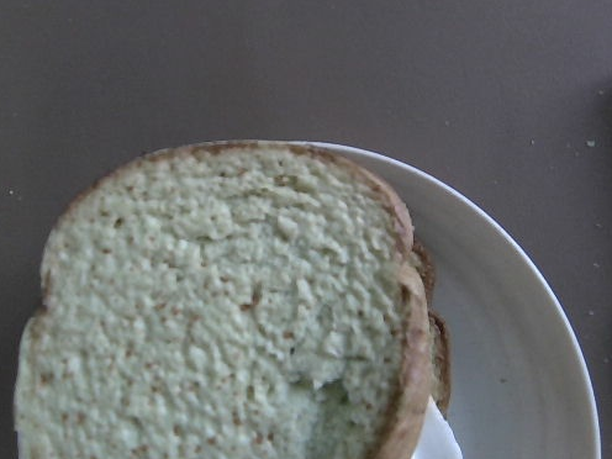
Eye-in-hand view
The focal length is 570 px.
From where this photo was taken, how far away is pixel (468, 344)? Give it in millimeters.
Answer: Estimated at 215 mm.
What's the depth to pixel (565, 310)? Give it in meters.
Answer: Around 0.217 m.
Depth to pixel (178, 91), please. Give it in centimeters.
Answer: Roughly 24.6 cm from the viewpoint.
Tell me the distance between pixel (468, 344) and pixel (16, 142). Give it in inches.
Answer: About 8.4 in.
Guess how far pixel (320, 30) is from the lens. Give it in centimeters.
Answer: Pixel (320, 30) sits about 23.8 cm away.
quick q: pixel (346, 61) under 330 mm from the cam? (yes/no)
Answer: Yes.
